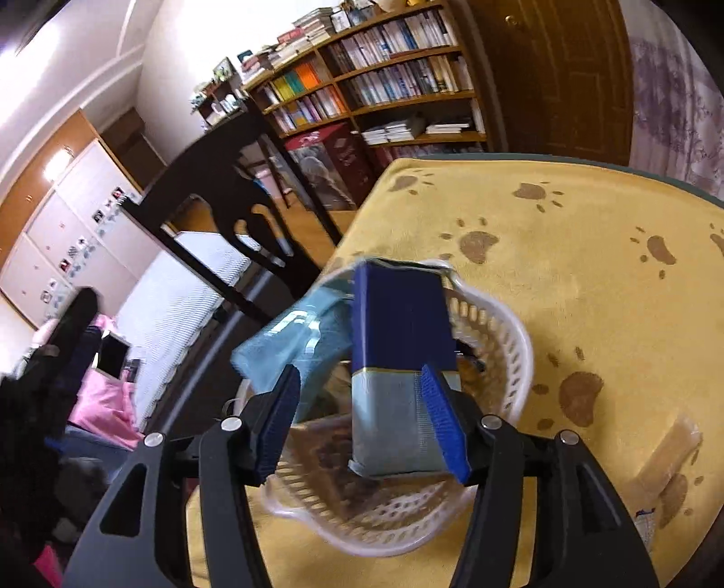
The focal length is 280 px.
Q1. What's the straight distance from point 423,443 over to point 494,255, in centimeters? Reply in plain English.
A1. Close to 19.4 centimetres.

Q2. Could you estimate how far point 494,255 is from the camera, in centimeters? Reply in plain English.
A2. Approximately 23.7 centimetres.

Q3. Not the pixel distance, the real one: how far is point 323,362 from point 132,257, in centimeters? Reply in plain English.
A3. The distance is about 388.5 centimetres.

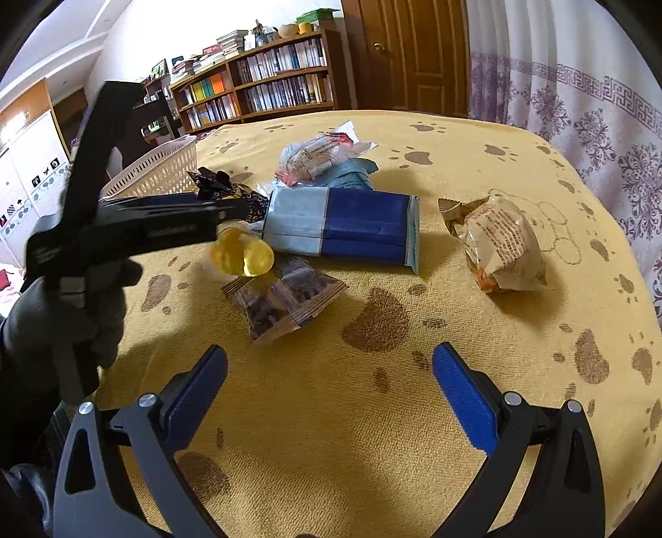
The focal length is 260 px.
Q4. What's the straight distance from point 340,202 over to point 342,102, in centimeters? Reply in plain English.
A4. Close to 161.1 centimetres.

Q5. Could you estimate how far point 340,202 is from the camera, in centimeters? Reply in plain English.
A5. Approximately 17.6 centimetres.

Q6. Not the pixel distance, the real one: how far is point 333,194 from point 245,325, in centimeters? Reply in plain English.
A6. The distance is about 11.1 centimetres.

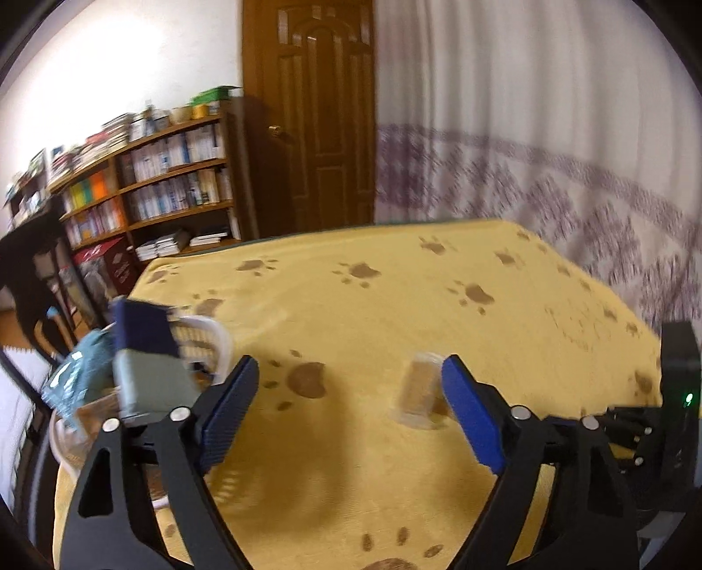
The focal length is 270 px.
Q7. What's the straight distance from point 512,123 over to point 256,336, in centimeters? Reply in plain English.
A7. Close to 77.9 centimetres.

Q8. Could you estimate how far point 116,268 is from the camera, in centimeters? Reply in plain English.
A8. Approximately 119.5 centimetres.

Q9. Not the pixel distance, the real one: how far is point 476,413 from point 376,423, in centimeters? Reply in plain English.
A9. The distance is about 13.7 centimetres.

